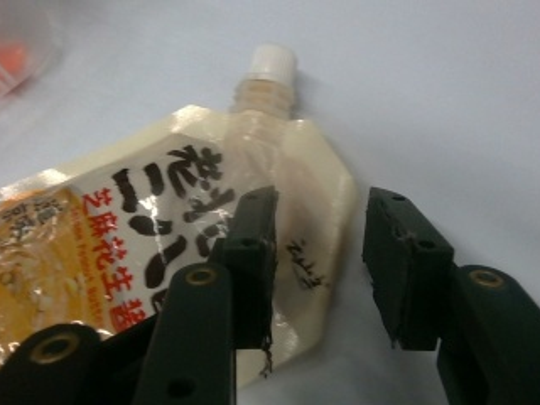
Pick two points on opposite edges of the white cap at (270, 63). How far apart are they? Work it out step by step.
True size ≈ 1.6 cm
Edges: (252, 59), (296, 70)
Size in pixels = √((296 - 252)² + (70 - 59)²) = 45 px
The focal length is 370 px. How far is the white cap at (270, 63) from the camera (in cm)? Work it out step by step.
Depth = focal length × true size / size in pixels = 370 × 1.6 / 45 = 13.2 cm
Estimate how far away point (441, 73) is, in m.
0.142
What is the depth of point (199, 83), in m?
0.152
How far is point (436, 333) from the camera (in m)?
0.075
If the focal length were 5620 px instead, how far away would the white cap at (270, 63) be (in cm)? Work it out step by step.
Depth = focal length × true size / size in pixels = 5620 × 1.6 / 45 = 199.8 cm
